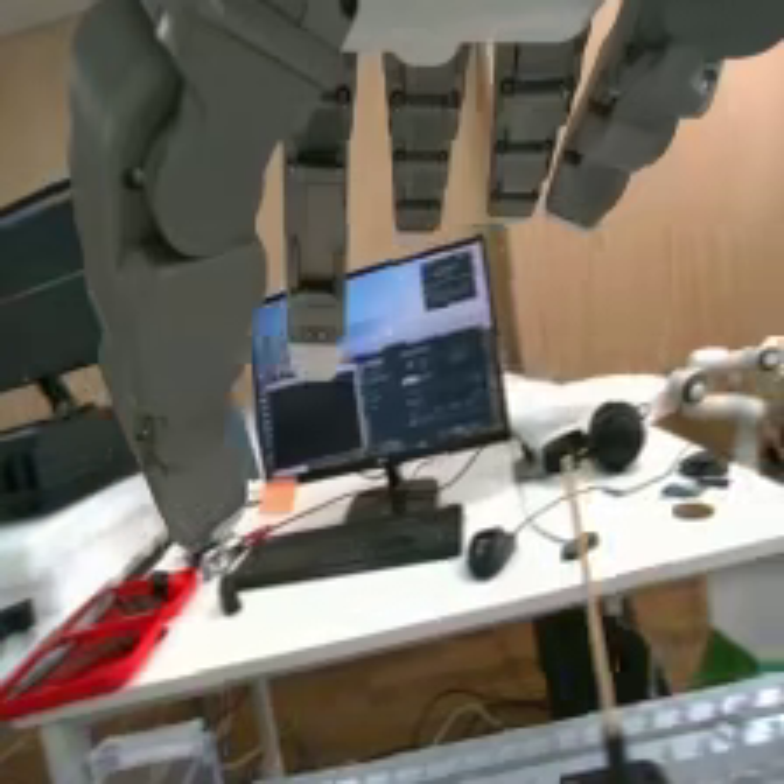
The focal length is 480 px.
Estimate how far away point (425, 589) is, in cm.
72.6
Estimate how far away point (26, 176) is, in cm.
254.6
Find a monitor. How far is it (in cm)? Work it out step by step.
Position in the image: (421, 365)
Edges: (258, 392), (493, 338)
Apparent size = sqrt((493 - 258)^2 + (392 - 338)^2) = 241 px
Real size: about 52.1 cm
Distance from the camera = focal length * real size / apparent size = 480 * 52.1 / 241 = 103.8 cm
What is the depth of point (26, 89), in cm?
253.3
